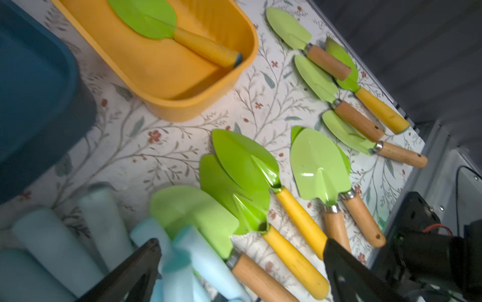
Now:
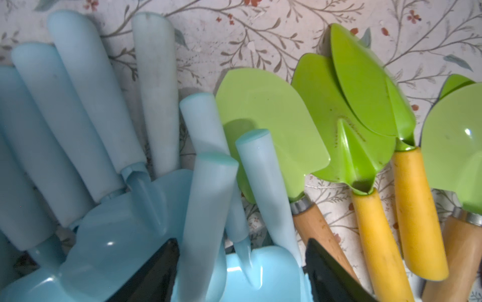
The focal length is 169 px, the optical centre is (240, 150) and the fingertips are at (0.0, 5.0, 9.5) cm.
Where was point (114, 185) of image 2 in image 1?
out of view
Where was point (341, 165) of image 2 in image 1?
[245, 221]
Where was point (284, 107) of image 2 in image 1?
[197, 202]
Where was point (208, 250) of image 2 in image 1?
out of view
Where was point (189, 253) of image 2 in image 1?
out of view
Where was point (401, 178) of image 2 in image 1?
[285, 207]
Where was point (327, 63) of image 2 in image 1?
[215, 158]
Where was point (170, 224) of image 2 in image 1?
out of view
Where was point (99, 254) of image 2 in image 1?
out of view
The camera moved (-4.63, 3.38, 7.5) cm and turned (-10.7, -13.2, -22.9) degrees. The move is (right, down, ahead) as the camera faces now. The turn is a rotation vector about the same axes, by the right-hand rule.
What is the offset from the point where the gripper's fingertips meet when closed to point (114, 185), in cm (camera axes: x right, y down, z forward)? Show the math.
Match in image 1: out of view, so can't triangulate
Estimated depth ≈ 11.0 cm
Right of the camera = (x − centre x) × depth ÷ focal length = (114 − 240) × 11.0 ÷ 169 = -8.2 cm
Down from the camera = (y − centre y) × depth ÷ focal length = (185 − 150) × 11.0 ÷ 169 = 2.3 cm
From the fingertips = (right, down, depth) − fingertips = (-8.2, 2.3, 11.0) − (0.0, 5.0, 9.5) = (-8.2, -2.7, 1.5) cm
Is that point where the fingertips would close? no
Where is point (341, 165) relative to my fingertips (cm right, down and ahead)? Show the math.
Match in image 1: (245, 221)
Lens distortion: small
With the camera's turn undone = (245, 221) rotated by (10.7, 13.2, 22.9) degrees = (261, 192)
Shift in x = 261 − 341 = -80 px
Pixels from centre = 261 − 240 = 21 px
Depth = (focal length × move right − pixels from centre × move ahead) ÷ shift = (169 × (-4.63) − 21 × 7.5) ÷ (-80) = (-782.47 − 157.5) ÷ (-80) = -939.97 ÷ (-80) = 11.7 cm
Right of the camera = (x − centre x) × depth ÷ focal length = (341 − 240) × 11.7 ÷ 169 = 7.0 cm
Down from the camera = (y − centre y) × depth ÷ focal length = (165 − 150) × 11.7 ÷ 169 = 1.0 cm
From the fingertips = (right, down, depth) − fingertips = (7.0, 1.0, 11.7) − (0.0, 5.0, 9.5) = (7.0, -4.0, 2.2) cm
Is that point where the fingertips would close? no
